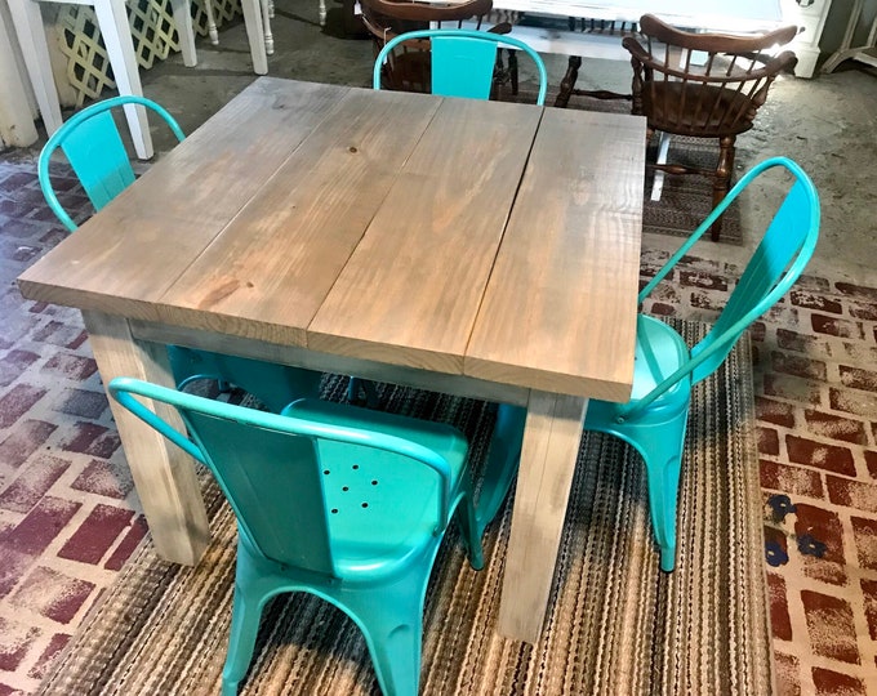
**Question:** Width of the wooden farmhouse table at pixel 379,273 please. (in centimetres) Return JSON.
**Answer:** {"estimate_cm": 103}

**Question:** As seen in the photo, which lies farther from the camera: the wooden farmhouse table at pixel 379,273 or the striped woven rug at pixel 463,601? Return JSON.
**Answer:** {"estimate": "striped woven rug"}

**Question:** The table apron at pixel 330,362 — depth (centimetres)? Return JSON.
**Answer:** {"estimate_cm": 193}

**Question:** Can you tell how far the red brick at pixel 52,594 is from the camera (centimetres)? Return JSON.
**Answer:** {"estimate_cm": 239}

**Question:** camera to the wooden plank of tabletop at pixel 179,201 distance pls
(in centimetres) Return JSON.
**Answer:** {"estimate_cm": 215}

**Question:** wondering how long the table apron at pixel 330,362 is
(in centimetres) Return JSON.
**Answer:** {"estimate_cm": 71}

